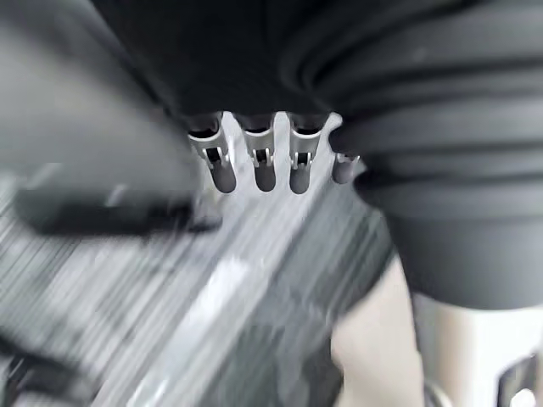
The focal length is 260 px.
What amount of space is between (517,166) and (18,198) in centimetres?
27.9

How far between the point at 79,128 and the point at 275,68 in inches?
6.86

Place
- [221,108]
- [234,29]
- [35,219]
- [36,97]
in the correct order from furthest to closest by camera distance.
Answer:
[35,219] > [36,97] > [221,108] > [234,29]

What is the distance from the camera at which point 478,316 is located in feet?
0.199

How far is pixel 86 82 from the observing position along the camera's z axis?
16.7 cm

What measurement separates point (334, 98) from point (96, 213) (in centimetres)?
24.9

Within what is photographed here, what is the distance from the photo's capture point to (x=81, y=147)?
18.4 cm

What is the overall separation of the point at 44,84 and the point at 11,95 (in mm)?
18

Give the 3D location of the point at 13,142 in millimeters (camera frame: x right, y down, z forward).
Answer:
(-160, -42, 154)

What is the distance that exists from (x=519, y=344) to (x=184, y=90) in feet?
0.366

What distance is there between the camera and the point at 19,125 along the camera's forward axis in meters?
0.150

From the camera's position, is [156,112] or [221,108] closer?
[221,108]

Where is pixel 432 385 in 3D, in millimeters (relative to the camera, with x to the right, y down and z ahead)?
(45, 51, 75)

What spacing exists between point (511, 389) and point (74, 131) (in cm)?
24.7

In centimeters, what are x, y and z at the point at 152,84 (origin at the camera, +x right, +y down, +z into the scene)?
(-4.0, -4.0, 8.1)

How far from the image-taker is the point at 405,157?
2.17 inches

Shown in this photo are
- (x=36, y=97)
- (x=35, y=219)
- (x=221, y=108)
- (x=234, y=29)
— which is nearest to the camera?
(x=234, y=29)

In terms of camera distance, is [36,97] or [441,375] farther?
[36,97]

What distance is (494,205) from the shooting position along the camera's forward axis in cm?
5.0

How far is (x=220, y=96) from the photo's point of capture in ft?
0.263

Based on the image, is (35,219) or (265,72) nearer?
(265,72)

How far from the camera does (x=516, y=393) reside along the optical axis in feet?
0.217

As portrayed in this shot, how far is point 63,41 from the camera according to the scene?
0.499ft
